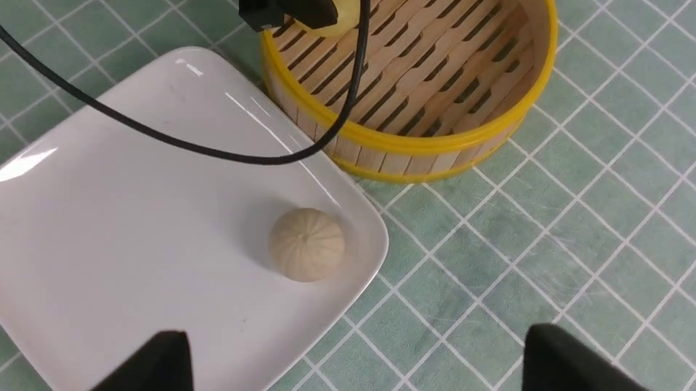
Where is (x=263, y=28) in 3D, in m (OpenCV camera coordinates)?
(-0.051, -0.100, 0.400)

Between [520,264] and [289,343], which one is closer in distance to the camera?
[289,343]

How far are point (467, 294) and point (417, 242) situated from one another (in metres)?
0.053

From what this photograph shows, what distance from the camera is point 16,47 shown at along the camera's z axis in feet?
1.692

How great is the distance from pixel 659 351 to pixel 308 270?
26.4cm

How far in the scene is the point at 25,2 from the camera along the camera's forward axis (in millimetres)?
541

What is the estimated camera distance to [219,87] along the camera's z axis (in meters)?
0.520

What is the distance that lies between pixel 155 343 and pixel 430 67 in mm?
452

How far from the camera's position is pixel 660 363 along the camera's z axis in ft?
1.598

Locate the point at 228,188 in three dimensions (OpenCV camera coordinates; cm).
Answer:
(-9.0, -0.6, 49.7)

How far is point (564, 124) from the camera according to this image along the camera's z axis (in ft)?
1.826

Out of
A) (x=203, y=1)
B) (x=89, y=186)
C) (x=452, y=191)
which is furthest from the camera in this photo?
(x=203, y=1)

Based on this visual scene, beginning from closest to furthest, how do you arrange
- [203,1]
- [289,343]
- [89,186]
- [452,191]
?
[289,343] → [89,186] → [452,191] → [203,1]

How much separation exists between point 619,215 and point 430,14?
22.1 centimetres

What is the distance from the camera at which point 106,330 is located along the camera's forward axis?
44.8cm

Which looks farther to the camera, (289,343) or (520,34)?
(520,34)

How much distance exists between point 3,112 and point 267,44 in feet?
0.694

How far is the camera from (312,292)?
472 millimetres

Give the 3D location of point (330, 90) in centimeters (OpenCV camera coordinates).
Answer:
(-1.3, -8.1, 51.1)

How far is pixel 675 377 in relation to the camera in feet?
1.589

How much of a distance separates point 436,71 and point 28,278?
13.39 inches

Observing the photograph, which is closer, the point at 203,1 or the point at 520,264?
the point at 520,264

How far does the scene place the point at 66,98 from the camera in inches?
20.23
